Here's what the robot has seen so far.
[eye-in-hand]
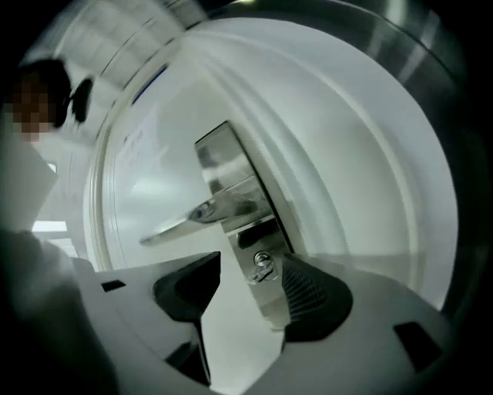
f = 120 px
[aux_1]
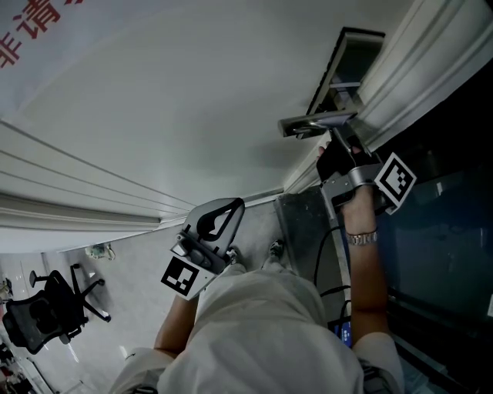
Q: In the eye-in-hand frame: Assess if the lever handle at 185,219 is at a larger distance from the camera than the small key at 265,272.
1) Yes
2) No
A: 2
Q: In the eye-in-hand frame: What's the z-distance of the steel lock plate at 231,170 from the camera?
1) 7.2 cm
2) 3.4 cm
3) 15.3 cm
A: 3
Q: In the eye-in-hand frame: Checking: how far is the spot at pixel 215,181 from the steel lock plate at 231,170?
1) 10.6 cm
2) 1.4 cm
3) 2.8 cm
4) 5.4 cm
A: 3
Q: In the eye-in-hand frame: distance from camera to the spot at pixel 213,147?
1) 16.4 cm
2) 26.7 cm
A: 1
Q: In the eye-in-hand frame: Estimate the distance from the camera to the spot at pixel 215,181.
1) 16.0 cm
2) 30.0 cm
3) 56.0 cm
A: 1
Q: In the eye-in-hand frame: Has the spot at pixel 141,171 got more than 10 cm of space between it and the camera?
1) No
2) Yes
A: 2
